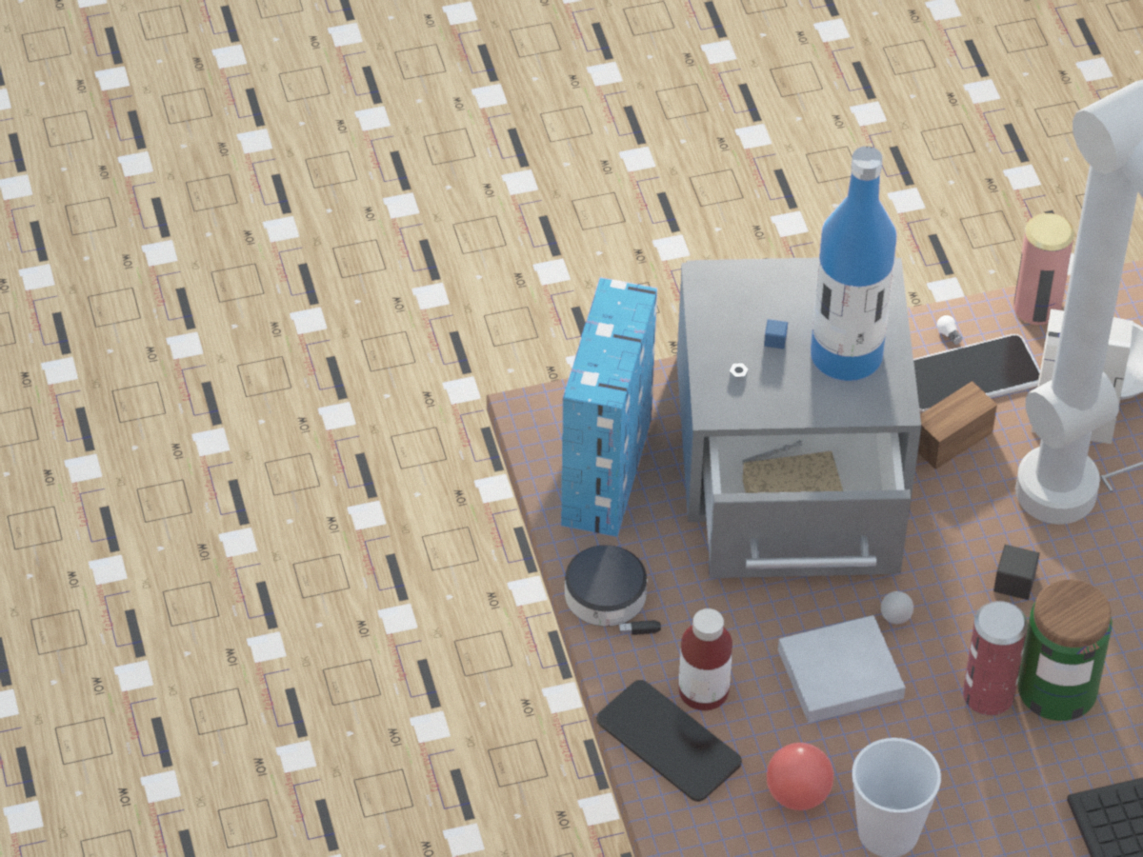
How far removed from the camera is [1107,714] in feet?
12.482

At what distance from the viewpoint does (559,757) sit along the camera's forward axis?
14.839 ft

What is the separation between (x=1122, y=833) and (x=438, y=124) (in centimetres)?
183.7

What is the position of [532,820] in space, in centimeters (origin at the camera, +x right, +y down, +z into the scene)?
(-4.6, 46.9, 446.7)

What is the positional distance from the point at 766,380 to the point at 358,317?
1.188m

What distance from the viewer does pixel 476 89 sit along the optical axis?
5.210m

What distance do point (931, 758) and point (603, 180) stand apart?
163.1 cm

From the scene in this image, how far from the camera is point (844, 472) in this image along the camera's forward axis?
13.045ft

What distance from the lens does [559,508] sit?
3.961 m

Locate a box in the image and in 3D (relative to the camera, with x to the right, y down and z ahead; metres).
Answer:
(608,407), at (0.037, -0.022, 3.770)

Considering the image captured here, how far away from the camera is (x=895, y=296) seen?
3.942 meters

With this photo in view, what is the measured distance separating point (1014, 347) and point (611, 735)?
2.218ft

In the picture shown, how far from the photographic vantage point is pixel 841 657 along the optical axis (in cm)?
381.9

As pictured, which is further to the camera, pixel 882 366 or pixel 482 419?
pixel 482 419

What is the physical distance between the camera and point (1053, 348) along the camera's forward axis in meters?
3.917

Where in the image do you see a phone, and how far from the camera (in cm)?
(669,740), 377.0 cm

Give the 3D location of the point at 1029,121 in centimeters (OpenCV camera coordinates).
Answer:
(63.5, -42.6, 518.2)

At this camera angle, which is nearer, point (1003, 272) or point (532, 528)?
point (532, 528)

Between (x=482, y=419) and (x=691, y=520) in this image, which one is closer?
(x=691, y=520)
